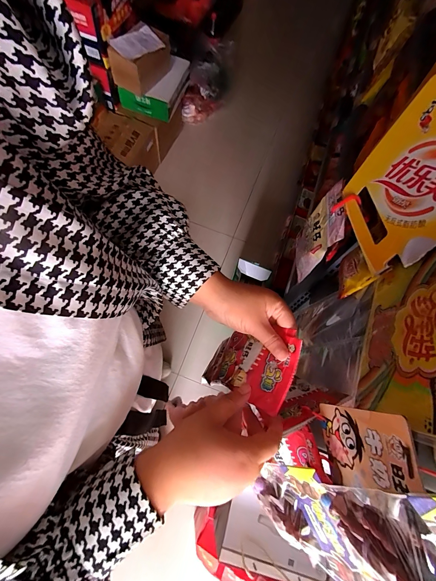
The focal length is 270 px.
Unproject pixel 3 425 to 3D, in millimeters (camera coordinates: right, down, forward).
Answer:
(-132, 83, 169)

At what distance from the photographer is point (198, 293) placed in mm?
332

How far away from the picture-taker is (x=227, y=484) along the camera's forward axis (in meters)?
0.25

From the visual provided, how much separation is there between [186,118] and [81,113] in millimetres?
1947

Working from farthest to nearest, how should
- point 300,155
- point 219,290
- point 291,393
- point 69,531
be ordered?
point 300,155, point 291,393, point 219,290, point 69,531

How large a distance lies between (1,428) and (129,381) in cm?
13.1

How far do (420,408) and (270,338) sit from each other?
5.84 inches

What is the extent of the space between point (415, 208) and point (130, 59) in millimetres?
1549

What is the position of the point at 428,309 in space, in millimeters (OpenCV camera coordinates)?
(191, 17, 249)

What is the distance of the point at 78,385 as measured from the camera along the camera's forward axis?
202 mm

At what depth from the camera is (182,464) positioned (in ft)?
0.81

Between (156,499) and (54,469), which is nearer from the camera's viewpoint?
(54,469)

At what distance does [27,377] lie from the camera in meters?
0.18

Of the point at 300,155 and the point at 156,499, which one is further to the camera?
the point at 300,155

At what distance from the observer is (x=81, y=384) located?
205 mm

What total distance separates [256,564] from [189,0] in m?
3.04

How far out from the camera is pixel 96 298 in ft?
0.69

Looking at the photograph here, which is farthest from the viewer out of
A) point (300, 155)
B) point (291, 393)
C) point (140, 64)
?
point (300, 155)

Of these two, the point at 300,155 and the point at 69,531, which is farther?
the point at 300,155

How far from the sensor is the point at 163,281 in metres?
0.34

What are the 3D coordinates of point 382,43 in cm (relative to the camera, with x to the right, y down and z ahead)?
(56.8, -85.5, 94.9)

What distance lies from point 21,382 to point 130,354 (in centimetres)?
12.3

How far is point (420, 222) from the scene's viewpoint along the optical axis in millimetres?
278
